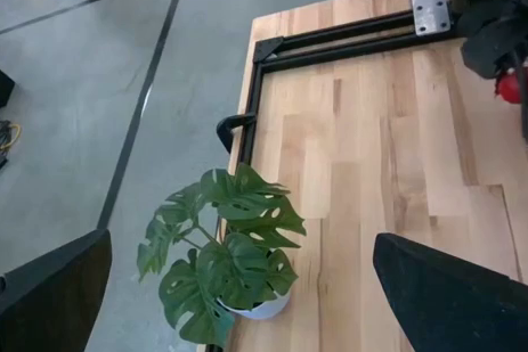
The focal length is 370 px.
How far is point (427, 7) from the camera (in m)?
0.638
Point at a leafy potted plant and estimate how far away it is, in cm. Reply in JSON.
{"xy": [234, 277], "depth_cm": 35.8}
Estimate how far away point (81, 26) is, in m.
3.127
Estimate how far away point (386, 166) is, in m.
0.557
